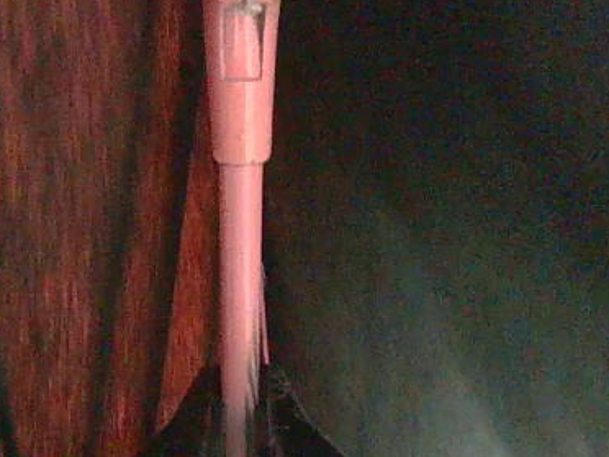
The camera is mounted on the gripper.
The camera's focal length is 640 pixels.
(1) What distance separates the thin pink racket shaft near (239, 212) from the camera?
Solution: 11.0 cm
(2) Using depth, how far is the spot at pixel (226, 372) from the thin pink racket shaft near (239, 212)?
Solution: 3.0 cm
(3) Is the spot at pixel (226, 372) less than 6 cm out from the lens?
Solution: no
